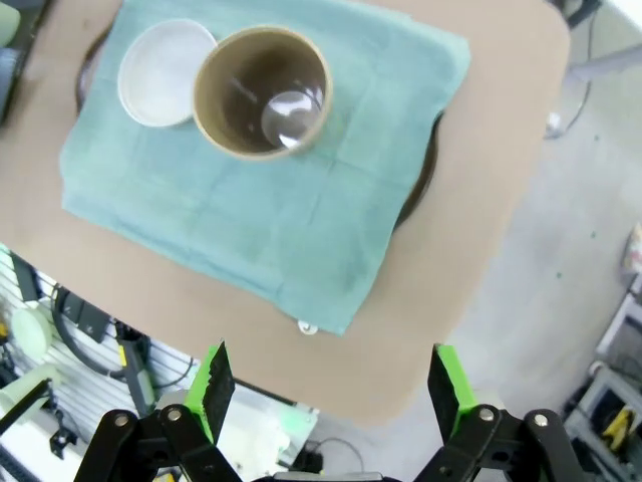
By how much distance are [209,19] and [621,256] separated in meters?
1.717

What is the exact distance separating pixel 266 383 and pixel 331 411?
0.092m

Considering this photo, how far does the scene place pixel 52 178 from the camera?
387mm

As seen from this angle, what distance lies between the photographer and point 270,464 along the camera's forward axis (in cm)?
53.1

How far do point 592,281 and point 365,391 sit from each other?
137.6 centimetres

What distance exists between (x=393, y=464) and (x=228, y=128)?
167.3 cm

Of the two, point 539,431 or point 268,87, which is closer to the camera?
point 539,431

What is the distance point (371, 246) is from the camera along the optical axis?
36.8 centimetres

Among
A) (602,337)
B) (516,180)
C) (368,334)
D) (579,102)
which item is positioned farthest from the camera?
(602,337)

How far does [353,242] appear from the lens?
0.372 metres

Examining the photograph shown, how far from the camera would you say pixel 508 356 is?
53.51 inches

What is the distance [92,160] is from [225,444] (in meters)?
0.444

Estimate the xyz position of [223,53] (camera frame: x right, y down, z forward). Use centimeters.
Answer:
(-6.6, -12.6, 20.6)

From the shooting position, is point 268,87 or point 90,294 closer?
point 268,87

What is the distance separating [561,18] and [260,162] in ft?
1.326

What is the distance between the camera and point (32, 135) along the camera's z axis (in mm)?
374

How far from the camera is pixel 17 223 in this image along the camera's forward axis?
0.406 meters

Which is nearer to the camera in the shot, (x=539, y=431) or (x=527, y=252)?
(x=539, y=431)

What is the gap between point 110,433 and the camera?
0.250 ft

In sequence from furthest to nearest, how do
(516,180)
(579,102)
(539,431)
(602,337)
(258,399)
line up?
1. (602,337)
2. (579,102)
3. (258,399)
4. (516,180)
5. (539,431)

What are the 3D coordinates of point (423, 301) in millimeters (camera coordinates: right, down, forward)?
(111, 59, 398)

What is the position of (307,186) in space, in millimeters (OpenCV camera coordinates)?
(-19, -65, 370)

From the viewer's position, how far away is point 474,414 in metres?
0.089
